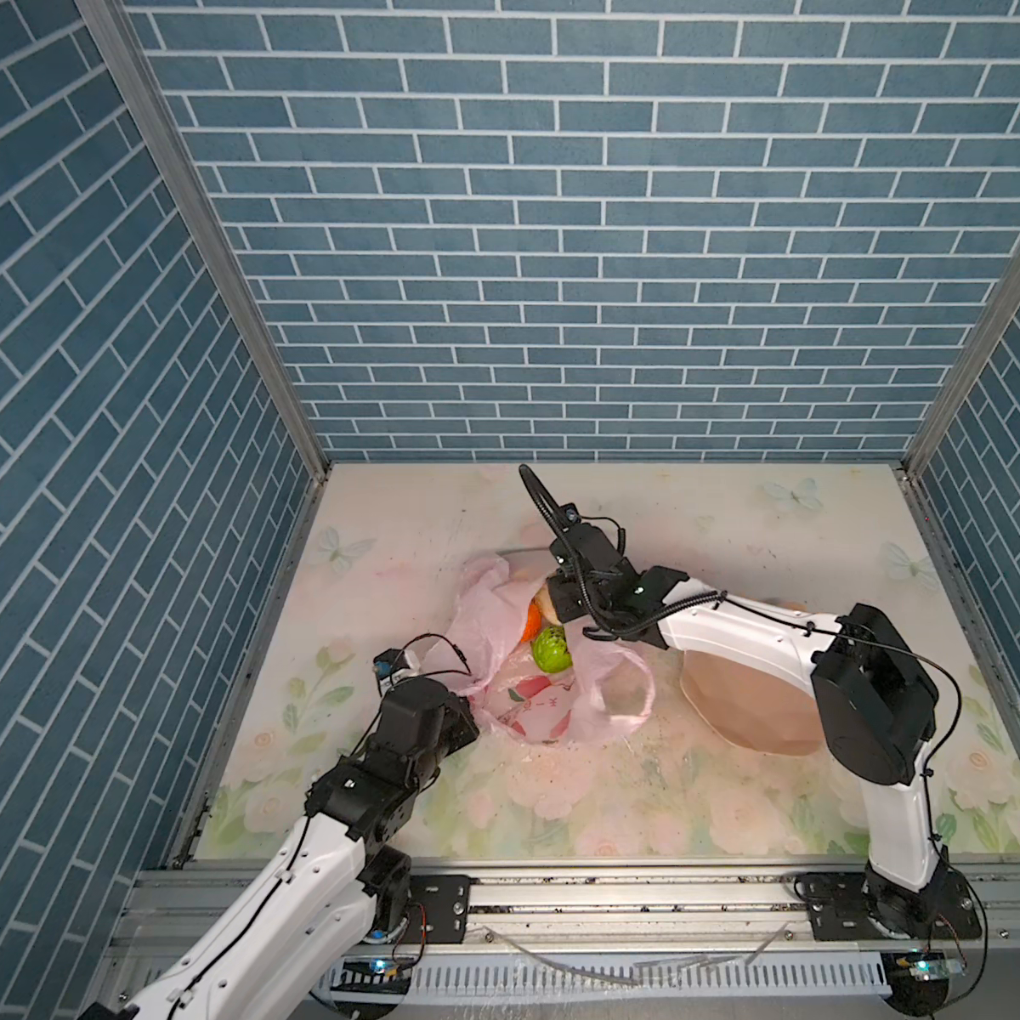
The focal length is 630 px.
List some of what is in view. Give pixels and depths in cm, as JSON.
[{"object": "white slotted cable duct", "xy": [472, 974], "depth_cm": 71.5}, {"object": "aluminium base rail", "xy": [518, 911], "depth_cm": 76.3}]
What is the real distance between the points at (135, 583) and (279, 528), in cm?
36.8
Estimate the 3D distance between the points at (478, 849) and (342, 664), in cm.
34.7
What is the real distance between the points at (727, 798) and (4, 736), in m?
0.799
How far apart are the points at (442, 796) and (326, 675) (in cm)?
26.5
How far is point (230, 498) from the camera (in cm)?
97.4
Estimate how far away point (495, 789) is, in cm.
84.8
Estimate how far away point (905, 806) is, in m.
0.563
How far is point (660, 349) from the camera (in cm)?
107.1
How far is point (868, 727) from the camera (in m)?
0.504
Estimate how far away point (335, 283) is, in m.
0.979
